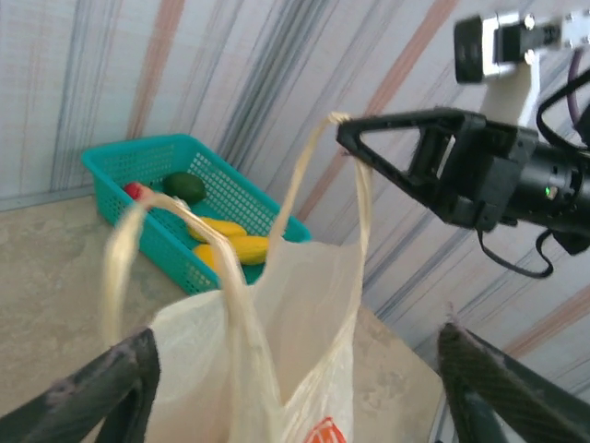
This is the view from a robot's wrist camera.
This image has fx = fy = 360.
1. need distance the spot at column 381, row 373 to the spot at column 263, row 63
[A] 698 millimetres
[B] 2052 millimetres
[C] 3520 millimetres
[D] 1197 millimetres
[A] 698 millimetres
2. Calculate the distance from the spot at column 325, row 56 to the spot at column 312, row 49.
[A] 62 millimetres
[B] 38 millimetres
[B] 38 millimetres
3. Which is farther out, the spot at column 152, row 106 or the spot at column 312, row 49?
[A] the spot at column 312, row 49
[B] the spot at column 152, row 106
[A] the spot at column 312, row 49
4. Is the spot at column 381, row 373 less than 2000 millimetres out from the lens?
[A] Yes
[B] No
[A] Yes
